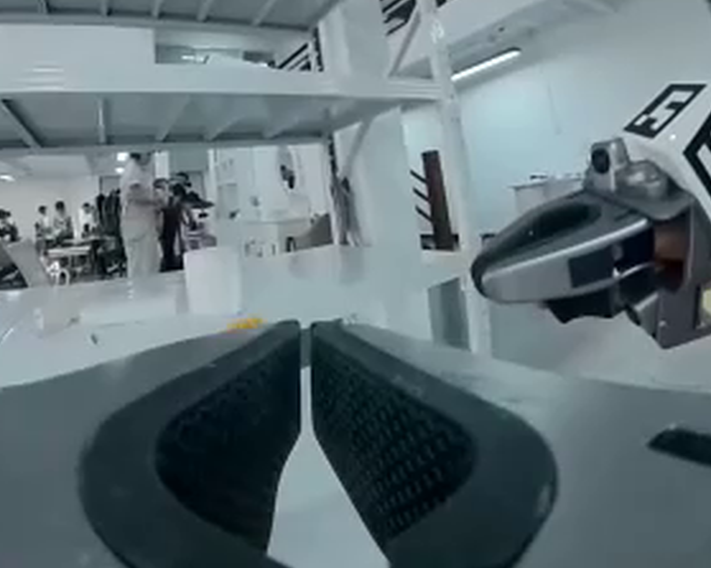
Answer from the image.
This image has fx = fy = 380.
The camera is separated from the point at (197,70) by 20.5 inches.
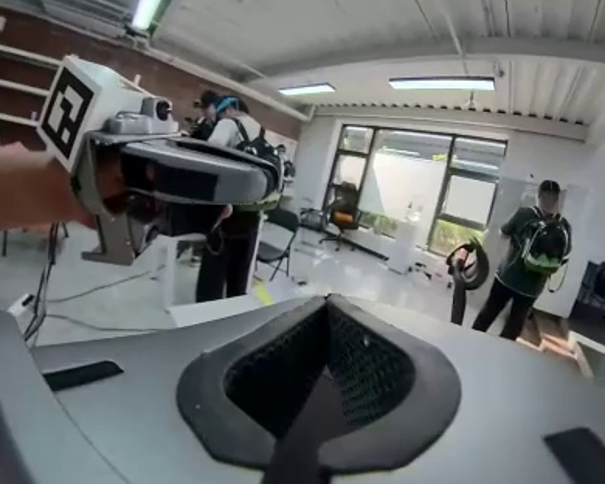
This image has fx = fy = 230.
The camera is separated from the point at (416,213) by 137.7 inches.
